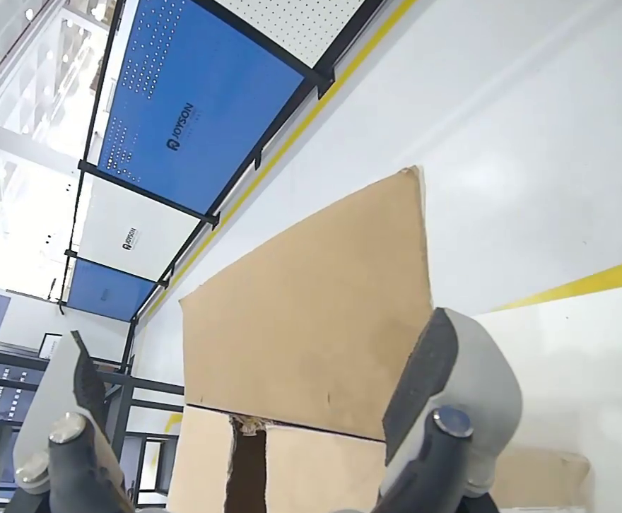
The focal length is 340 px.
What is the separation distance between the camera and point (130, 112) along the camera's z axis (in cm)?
211.4

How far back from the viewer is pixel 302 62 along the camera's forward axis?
6.769ft

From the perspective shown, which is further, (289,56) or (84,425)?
(289,56)

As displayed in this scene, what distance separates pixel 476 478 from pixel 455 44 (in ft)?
5.347

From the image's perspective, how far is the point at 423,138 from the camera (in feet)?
4.474

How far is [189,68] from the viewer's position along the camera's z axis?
6.420 ft

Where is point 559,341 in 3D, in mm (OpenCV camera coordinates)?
(172, 61, 252)

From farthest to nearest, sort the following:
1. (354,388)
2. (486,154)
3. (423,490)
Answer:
(486,154) → (354,388) → (423,490)

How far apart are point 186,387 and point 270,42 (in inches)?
80.63

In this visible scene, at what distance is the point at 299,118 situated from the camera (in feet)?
7.623

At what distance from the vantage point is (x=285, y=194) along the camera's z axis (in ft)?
6.963

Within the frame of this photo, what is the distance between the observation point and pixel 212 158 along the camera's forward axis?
247.0 centimetres

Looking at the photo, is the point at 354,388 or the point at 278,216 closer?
the point at 354,388

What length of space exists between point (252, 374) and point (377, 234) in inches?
5.78

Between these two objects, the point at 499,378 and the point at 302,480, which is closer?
the point at 499,378

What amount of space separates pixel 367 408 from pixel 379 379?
0.052ft

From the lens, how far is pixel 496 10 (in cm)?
128.1

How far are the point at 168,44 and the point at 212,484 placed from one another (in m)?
2.175

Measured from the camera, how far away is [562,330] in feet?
0.828

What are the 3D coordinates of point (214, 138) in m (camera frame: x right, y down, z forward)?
(-0.678, -0.780, 2.344)

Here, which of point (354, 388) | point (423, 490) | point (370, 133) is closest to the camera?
point (423, 490)

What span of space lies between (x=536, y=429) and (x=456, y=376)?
0.726 ft

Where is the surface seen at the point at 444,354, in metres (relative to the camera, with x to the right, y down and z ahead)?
(0.033, 0.025, 0.089)
